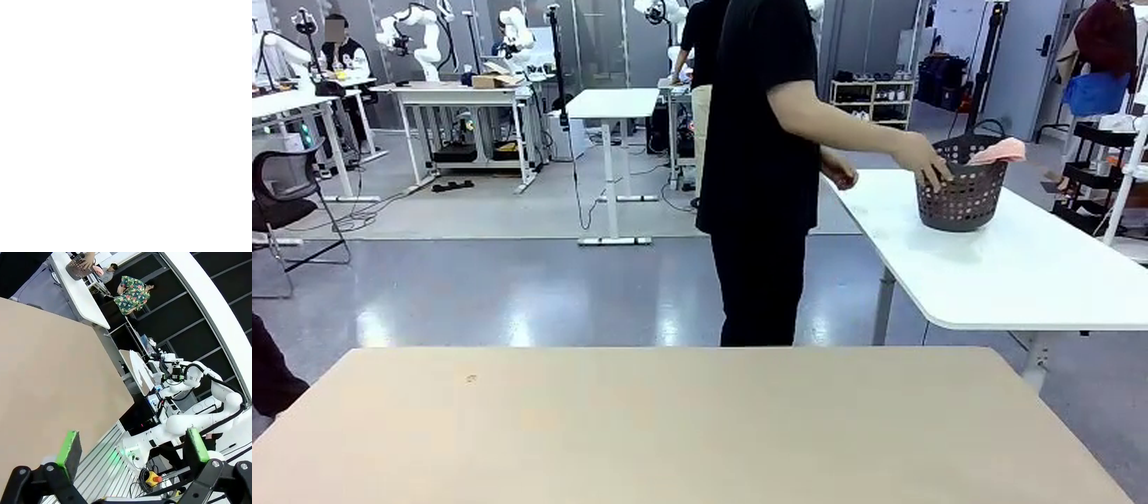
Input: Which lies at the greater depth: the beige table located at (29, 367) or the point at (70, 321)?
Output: The point at (70, 321)
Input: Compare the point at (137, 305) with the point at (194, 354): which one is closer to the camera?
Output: The point at (137, 305)
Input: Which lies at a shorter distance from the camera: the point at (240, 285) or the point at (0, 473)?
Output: The point at (0, 473)
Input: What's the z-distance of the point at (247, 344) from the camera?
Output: 4.02 m
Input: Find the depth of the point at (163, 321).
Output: 4.74 m
